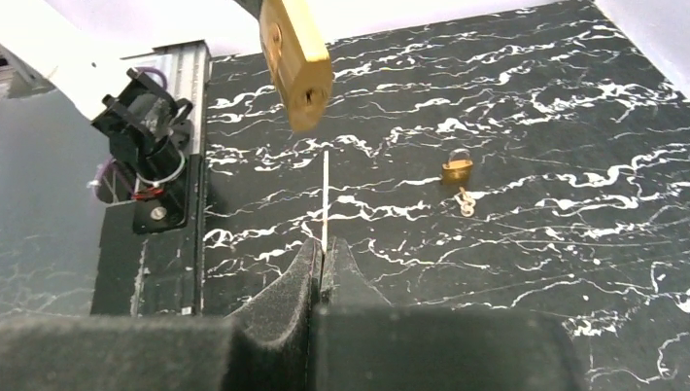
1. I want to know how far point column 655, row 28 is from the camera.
66.5 cm.
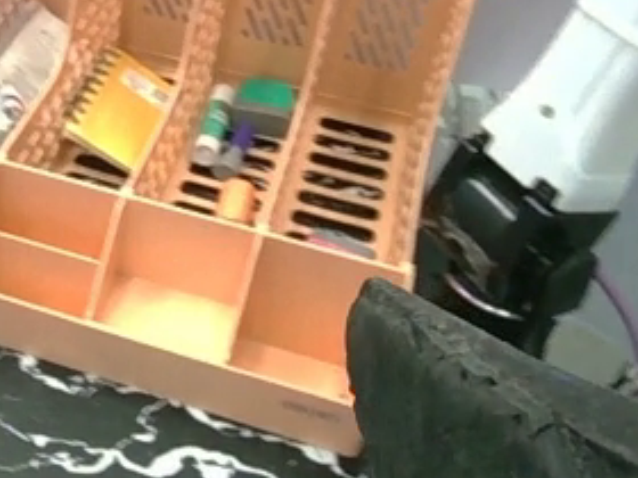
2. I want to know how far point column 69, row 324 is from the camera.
54.8 cm.
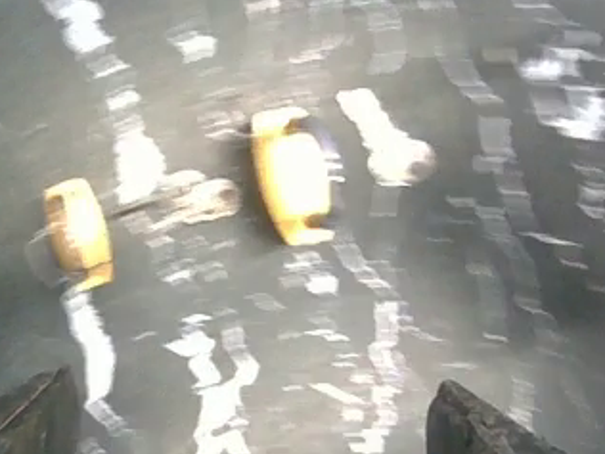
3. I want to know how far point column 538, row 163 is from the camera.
35.5 cm.
